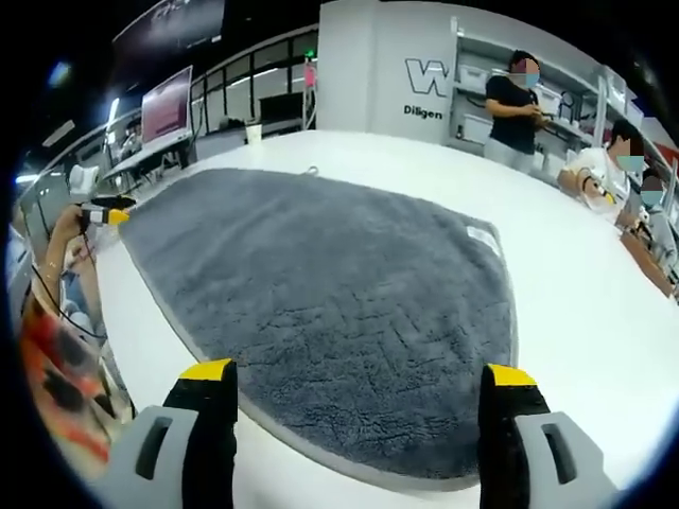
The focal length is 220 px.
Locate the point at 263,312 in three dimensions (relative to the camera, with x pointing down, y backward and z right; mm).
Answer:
(38, -163, -68)

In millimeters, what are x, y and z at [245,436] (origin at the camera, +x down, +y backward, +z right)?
(102, -92, -62)

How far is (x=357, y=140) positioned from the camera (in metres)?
0.812

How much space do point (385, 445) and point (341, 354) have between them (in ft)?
0.220

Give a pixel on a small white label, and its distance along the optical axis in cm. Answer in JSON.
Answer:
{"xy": [487, 238], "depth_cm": 25.1}

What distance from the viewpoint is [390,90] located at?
6.743 feet

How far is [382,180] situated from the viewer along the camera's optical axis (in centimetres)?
40.2

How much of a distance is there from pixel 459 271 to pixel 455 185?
1.017 ft

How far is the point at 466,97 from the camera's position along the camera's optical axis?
171.2cm

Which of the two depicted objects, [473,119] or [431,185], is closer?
[431,185]

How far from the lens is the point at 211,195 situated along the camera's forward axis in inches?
13.89

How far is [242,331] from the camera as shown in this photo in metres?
0.148

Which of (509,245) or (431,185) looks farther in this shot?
(431,185)

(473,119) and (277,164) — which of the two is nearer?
(277,164)

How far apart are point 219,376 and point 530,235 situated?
0.423m

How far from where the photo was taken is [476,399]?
0.109 metres

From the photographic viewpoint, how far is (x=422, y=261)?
215mm

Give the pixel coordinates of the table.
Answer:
(595,318)

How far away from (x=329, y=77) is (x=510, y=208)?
9.256 feet
